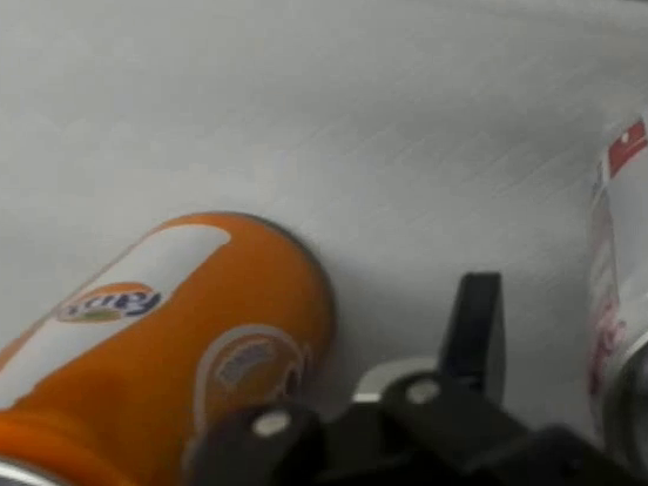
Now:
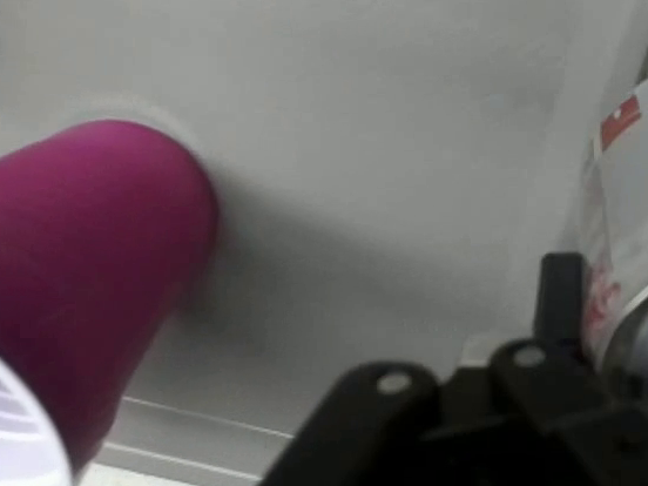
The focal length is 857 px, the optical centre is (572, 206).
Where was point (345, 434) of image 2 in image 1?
on the gripper
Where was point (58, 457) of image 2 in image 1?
out of view
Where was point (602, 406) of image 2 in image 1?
on the gripper
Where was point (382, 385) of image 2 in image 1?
on the gripper
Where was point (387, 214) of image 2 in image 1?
out of view
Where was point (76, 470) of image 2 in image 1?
out of view
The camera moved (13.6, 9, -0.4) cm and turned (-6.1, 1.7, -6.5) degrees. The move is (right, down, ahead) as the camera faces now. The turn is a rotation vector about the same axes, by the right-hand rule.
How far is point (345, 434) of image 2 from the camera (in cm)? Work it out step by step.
Match in image 1: it moves with the camera, so can't triangulate
Depth ≈ 10.5 cm
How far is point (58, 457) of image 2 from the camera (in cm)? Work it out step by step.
Match in image 1: out of view, so can't triangulate
Depth ≈ 17.8 cm
